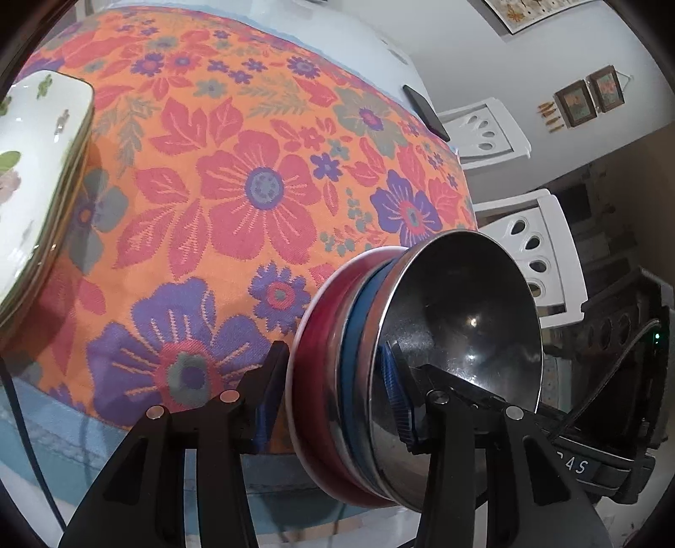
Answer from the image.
How far is the spot at pixel (399, 150) from me, looking through this camera, in inches? Answer in a sentence.
The camera is 11.8 inches from the spot at pixel (399, 150).
How far from the camera would you say the black phone near (426, 112) is, in inches? Answer in a sentence.
It's roughly 16.8 inches from the lens.
Quick one: depth of the orange floral cloth near (252, 177), in inches? Answer in a sentence.
That's 6.6 inches.
What's the distance between the orange floral cloth near (252, 177) and the black phone near (426, 112), in inches? Answer in a sentence.
It's about 17.8 inches.
Need depth of the spot at pixel (422, 347) from the camera. (Unit: inches) Tell me briefly.
About 5.6 inches from the camera.
